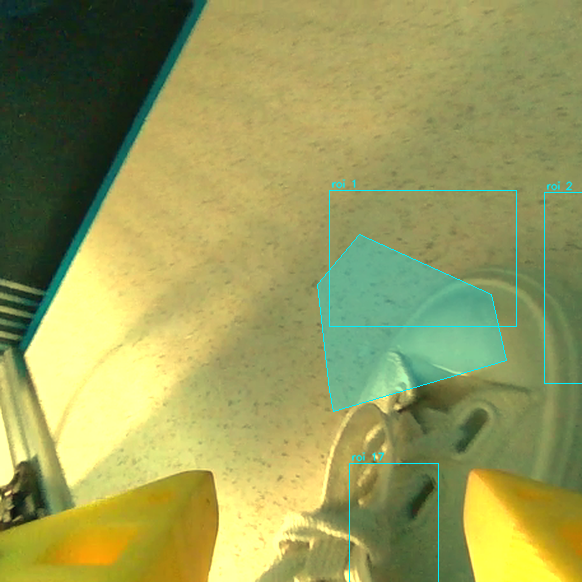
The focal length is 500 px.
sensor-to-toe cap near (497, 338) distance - 7.4 in
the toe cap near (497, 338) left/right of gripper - right
